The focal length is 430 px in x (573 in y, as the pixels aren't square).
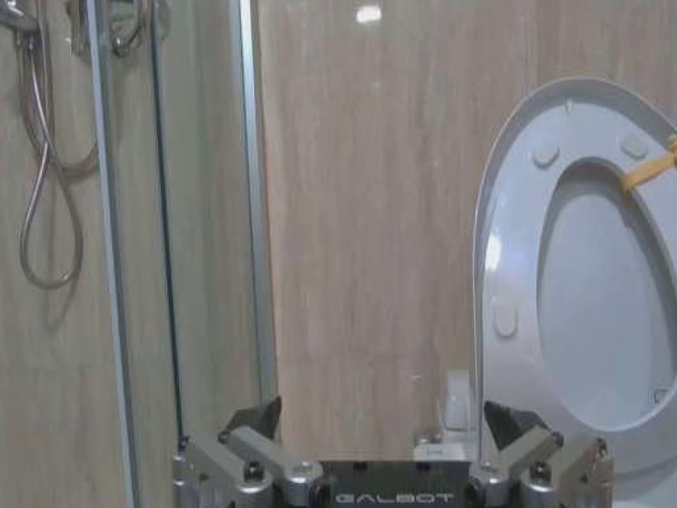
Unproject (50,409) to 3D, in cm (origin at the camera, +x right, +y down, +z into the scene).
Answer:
(-68.0, 27.9, 103.6)

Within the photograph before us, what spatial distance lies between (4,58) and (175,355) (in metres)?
0.828

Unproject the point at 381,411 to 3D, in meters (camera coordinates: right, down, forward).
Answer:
(0.094, 0.266, 0.943)

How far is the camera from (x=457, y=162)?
3.078 feet

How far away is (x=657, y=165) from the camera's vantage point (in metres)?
0.606

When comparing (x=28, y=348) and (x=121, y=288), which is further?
(x=28, y=348)

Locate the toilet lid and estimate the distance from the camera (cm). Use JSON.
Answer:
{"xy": [614, 287], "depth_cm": 63.6}

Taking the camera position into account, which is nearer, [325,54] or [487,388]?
[487,388]

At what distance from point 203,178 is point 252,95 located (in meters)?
0.253

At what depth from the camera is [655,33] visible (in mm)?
878

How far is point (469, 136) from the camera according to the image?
934mm

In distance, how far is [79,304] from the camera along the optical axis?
1.021 metres

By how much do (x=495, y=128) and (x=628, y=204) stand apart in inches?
13.44

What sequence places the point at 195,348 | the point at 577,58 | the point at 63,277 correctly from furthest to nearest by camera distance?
the point at 63,277, the point at 577,58, the point at 195,348

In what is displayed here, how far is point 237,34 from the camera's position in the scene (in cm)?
93.6

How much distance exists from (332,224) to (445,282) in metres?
0.273

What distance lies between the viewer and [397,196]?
95.5cm

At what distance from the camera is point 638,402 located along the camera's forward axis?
1.980 ft
